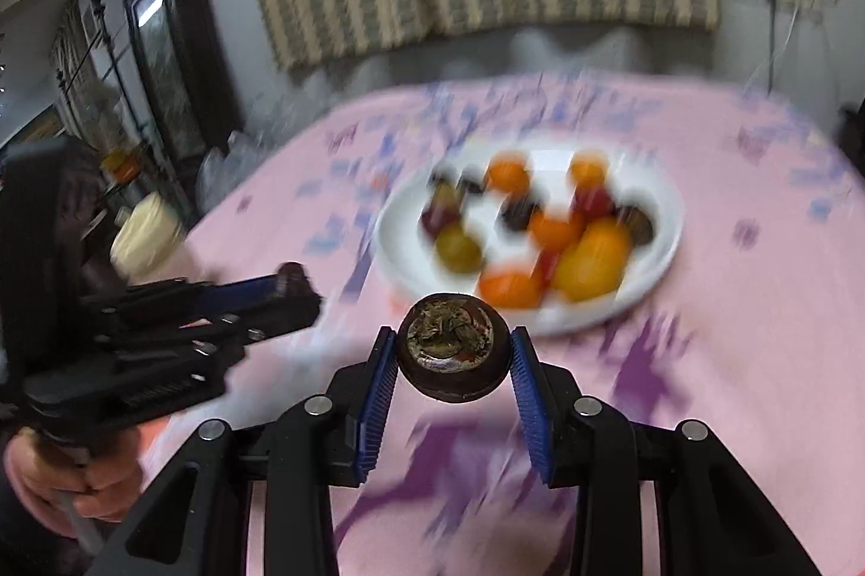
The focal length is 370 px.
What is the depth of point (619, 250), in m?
0.22
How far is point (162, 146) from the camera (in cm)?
141.8
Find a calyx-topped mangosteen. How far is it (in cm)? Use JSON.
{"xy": [453, 345], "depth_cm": 10.7}
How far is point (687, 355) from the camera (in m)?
0.19
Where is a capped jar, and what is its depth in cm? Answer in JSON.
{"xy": [146, 232], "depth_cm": 25.3}
